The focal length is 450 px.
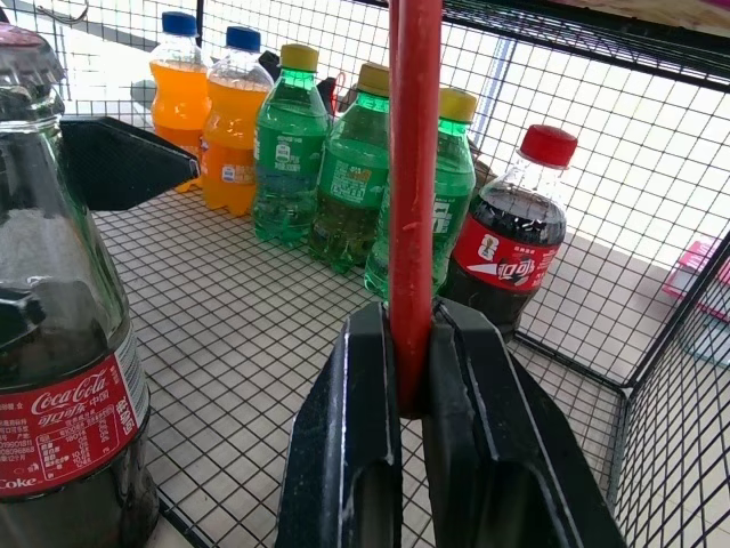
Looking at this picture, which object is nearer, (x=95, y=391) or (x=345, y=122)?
(x=95, y=391)

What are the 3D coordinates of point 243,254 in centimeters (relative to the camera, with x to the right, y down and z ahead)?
(-10.1, -1.6, 39.3)

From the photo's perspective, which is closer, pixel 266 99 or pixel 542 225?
pixel 542 225

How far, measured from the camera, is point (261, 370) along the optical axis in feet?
0.92

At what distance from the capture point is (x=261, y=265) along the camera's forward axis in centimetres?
38.5

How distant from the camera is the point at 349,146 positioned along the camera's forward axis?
1.107 feet

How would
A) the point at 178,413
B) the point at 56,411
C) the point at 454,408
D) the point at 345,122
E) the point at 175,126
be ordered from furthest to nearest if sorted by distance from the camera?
the point at 175,126 → the point at 345,122 → the point at 178,413 → the point at 56,411 → the point at 454,408

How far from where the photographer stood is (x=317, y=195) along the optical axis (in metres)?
0.37

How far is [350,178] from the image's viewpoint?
34.2 centimetres

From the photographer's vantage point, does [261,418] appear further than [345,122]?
No

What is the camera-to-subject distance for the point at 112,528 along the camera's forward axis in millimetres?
160

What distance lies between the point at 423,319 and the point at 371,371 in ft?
0.04

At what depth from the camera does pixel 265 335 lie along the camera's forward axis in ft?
1.02

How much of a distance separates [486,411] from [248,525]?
178 mm

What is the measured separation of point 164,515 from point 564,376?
0.941ft

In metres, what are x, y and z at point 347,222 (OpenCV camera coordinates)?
(-0.010, -0.041, 0.367)

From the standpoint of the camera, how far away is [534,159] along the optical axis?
264mm

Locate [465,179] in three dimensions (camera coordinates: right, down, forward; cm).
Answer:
(7.4, -6.5, 31.4)

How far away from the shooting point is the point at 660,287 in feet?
1.62

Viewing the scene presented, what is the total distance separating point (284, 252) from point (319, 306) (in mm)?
83

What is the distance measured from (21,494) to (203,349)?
0.16 m

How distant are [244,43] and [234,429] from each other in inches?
12.71

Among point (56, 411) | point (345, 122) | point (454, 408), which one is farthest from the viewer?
point (345, 122)
